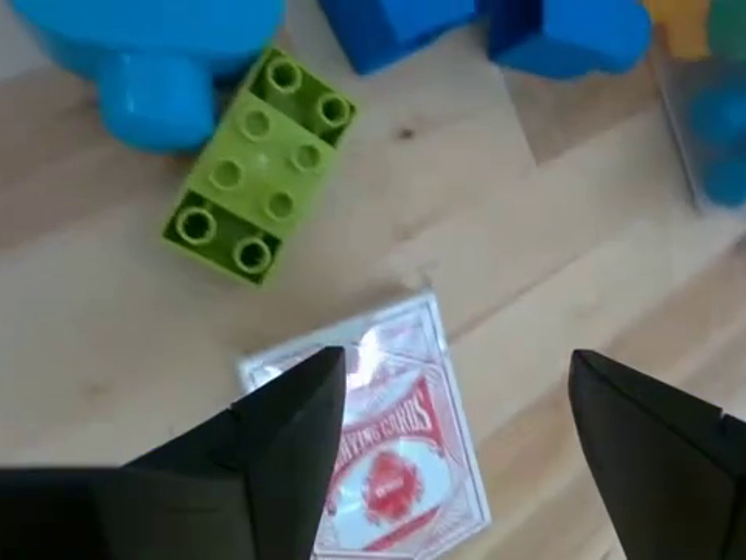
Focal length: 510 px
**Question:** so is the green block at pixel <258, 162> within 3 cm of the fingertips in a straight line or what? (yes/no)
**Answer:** No.

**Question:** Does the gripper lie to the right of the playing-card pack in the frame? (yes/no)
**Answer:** Yes.

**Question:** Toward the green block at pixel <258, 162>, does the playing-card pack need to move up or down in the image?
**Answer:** Up.

